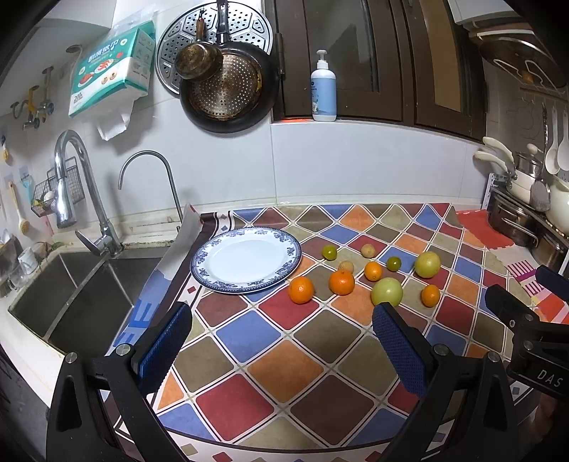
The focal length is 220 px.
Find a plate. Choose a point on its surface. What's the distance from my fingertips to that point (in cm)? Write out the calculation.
Where the fingertips would meet: pixel (281, 298), depth ~ 13.1 cm
Plate: pixel (244, 260), depth ~ 42.0 cm
Forward = object depth - fingertip depth = 42.0 - 13.1 = 28.9 cm
Right of the fingertips ~ -7.4 cm
Down from the fingertips ~ 0.2 cm
Straight-line distance = sqrt(forward**2 + right**2 + down**2) = sqrt(28.9**2 + (-7.4)**2 + 0.2**2) = 29.8 cm
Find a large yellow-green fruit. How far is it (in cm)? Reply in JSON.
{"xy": [388, 289], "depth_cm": 27.8}
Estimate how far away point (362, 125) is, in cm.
44.1
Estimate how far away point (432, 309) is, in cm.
27.3
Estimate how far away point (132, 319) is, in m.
0.31
